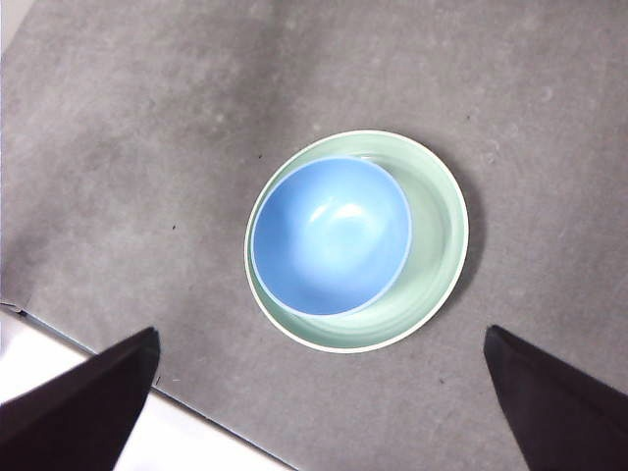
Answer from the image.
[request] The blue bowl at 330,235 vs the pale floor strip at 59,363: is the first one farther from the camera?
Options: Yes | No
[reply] No
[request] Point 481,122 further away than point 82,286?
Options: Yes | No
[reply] No
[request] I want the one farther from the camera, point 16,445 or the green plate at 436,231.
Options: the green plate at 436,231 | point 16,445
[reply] the green plate at 436,231
